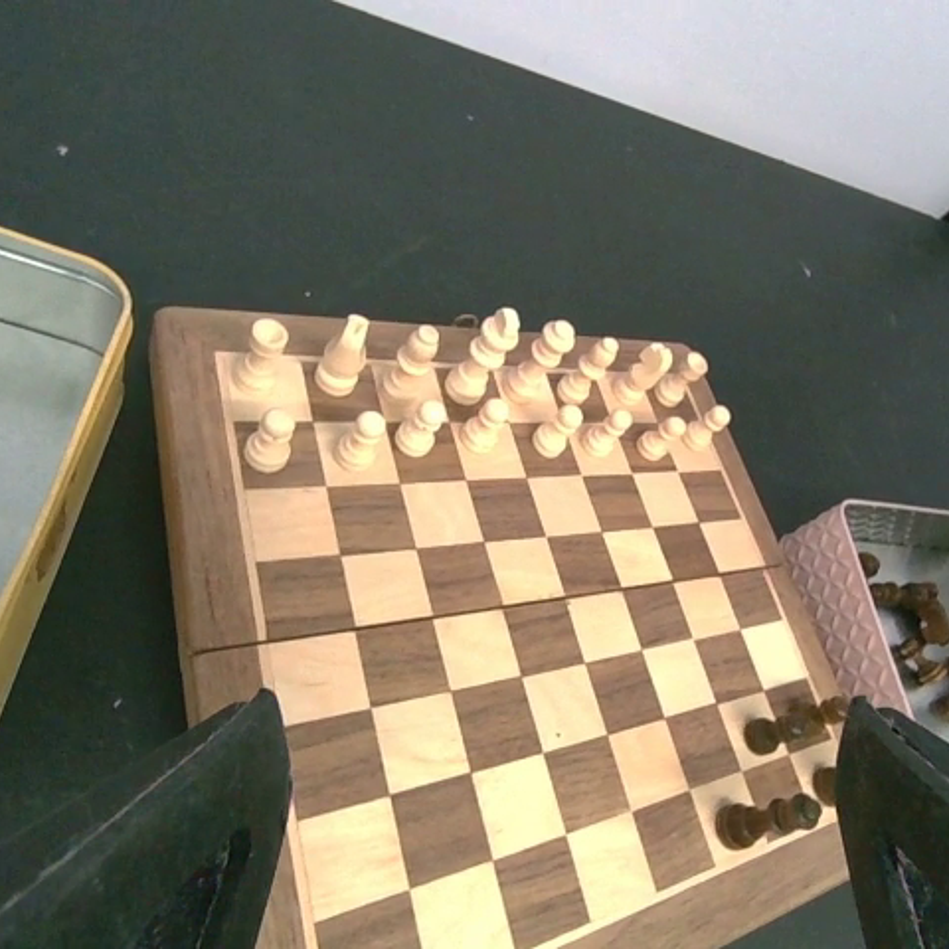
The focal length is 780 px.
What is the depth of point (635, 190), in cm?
56.5
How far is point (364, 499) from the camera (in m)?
0.307
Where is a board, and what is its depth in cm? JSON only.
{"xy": [503, 627], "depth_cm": 30.9}
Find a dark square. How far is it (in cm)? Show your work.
Location: (538, 878)
Edge pixels: (505, 904), (578, 883)
Span in pixels = √((578 − 505)² + (904 − 883)²) = 76 px
Actual span ≈ 2.8 cm
Distance from the camera = focal length × actual span / span in pixels = 780 × 2.8 / 76 = 28.7 cm
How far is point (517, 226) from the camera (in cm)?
47.7
